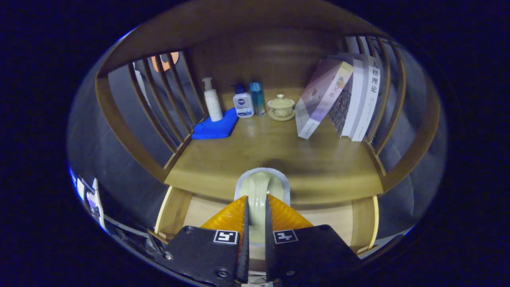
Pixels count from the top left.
Work out which of the white pump bottle at x=212, y=103 and the wooden countertop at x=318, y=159 is closer to the camera.
the wooden countertop
Width of the lidded tea cup please.
73 mm
